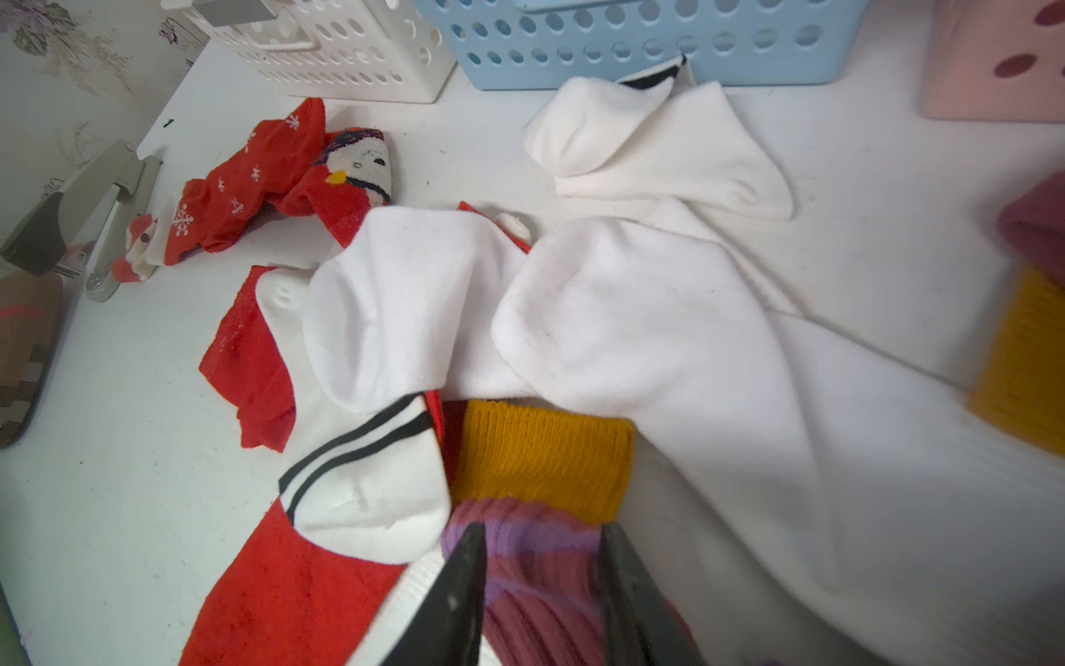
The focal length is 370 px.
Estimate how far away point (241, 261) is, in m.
0.276
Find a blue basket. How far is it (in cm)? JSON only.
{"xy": [523, 45], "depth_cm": 18.9}
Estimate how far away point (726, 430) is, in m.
0.116
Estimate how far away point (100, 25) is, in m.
0.430
